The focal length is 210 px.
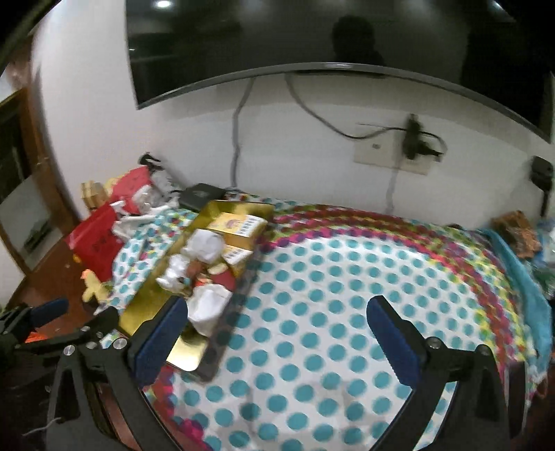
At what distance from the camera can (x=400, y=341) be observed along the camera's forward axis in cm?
7.1

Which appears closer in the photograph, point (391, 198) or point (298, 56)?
point (298, 56)

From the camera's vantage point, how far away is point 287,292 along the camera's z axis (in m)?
0.323

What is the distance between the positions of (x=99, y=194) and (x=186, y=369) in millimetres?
555

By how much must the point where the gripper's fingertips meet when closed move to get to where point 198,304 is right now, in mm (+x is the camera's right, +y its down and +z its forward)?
(-100, 49, 116)

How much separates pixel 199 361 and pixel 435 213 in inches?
21.26

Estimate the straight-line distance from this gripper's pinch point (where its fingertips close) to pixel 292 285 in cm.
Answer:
21.0

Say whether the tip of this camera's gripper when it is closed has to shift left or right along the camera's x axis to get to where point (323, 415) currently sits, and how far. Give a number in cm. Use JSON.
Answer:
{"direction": "right", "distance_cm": 5.2}

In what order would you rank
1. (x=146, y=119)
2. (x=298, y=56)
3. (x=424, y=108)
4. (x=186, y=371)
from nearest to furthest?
(x=186, y=371)
(x=298, y=56)
(x=424, y=108)
(x=146, y=119)

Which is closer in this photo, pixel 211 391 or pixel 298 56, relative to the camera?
pixel 211 391

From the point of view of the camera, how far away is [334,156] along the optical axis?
16.66 inches

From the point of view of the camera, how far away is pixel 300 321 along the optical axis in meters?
0.283

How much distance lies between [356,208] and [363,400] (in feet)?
1.330

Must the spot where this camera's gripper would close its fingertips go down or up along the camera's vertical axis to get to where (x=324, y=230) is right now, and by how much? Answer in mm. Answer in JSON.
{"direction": "up", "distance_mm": 47}

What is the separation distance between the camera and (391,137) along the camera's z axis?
1.133 feet

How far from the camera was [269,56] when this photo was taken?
0.251 m

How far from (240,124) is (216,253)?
310 millimetres

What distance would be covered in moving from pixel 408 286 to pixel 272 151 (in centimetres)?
39.6

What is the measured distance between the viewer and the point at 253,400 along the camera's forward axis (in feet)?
0.654

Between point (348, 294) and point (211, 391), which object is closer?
point (211, 391)

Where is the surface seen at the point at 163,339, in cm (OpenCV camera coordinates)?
(-5.2, 4.8, 8.0)

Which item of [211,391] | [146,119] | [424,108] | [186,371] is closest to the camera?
[186,371]

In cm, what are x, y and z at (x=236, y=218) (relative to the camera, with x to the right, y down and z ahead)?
(-7.1, -2.9, 37.1)

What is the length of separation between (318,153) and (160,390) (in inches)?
20.24

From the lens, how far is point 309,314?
0.952 feet

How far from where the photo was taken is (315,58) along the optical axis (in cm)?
23.3

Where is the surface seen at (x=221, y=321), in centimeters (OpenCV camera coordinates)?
(-6.8, 10.5, 24.1)
